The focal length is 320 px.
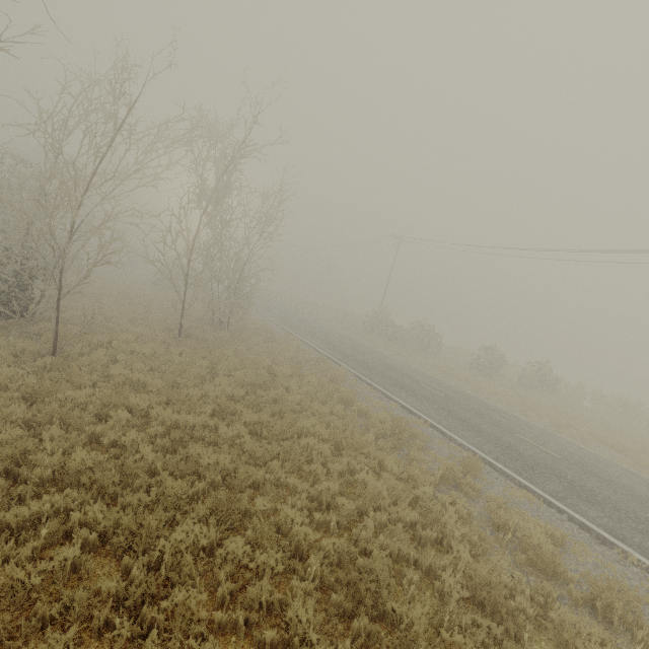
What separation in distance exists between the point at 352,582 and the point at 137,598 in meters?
2.99

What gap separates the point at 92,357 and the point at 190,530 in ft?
29.1

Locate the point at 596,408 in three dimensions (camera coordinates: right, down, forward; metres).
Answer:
(19.84, 6.09, 23.64)

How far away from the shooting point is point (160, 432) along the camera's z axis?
318 inches

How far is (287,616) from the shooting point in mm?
4227

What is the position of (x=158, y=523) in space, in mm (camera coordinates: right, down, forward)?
(-2694, 3238, 5273)

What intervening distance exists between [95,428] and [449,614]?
7.99m

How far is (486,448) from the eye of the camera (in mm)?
11758

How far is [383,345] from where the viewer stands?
102 feet

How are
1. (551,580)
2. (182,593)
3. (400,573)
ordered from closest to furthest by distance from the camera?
(182,593), (400,573), (551,580)

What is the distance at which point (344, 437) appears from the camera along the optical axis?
9945mm

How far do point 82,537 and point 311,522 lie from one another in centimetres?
387

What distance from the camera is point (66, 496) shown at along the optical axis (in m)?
5.69

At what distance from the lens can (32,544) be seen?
4.58 metres

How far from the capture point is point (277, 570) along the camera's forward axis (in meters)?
5.01

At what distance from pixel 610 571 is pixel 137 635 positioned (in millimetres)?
9182

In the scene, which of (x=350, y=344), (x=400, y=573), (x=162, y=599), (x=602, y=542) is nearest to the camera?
(x=162, y=599)

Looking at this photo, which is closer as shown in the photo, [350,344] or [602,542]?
[602,542]

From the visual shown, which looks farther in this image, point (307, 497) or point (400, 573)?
point (307, 497)

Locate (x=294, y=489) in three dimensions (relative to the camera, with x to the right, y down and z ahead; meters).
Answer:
(-0.69, 3.79, 7.46)

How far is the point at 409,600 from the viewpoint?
5.39m

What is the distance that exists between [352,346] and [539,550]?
20267mm

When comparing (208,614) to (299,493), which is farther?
(299,493)
